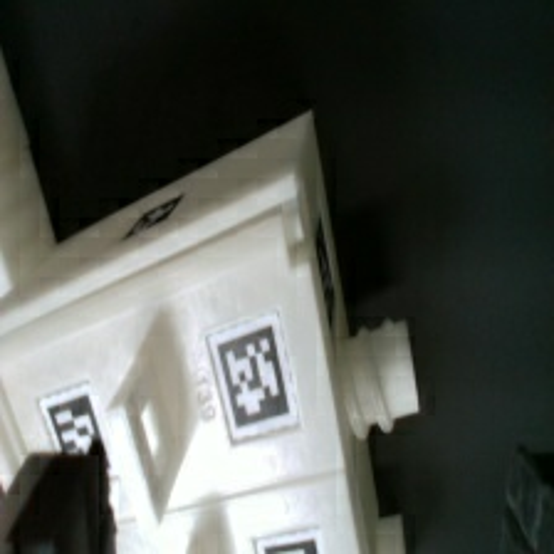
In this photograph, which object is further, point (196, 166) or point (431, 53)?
point (196, 166)

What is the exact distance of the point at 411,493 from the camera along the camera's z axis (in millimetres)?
201

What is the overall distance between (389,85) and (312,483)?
0.093 metres

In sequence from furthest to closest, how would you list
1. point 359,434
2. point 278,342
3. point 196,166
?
point 196,166, point 359,434, point 278,342

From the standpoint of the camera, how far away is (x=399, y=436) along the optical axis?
0.194 m

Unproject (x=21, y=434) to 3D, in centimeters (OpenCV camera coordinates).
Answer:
(-10.3, 3.6, 15.5)

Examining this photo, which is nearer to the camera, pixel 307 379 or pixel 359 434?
pixel 307 379

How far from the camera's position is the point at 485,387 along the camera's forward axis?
0.595ft

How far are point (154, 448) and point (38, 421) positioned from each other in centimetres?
5.5

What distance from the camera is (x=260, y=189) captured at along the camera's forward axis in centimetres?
11.7

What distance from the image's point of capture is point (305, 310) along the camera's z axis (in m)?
0.123

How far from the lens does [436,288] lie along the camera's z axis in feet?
0.572

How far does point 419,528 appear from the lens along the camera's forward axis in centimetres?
20.5

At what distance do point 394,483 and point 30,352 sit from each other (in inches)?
6.56

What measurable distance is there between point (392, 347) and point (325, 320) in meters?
0.032

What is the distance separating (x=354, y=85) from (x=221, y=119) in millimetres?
58

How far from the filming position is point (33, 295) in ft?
0.467

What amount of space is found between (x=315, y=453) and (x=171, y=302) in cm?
5.7

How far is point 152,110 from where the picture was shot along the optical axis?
0.581 feet

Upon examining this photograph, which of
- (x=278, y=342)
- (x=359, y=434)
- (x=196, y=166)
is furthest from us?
(x=196, y=166)

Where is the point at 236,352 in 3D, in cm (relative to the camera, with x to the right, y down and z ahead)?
(-1.5, 1.5, 13.1)

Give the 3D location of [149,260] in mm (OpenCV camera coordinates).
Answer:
(-43, -2, 128)

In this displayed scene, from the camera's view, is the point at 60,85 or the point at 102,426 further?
the point at 60,85
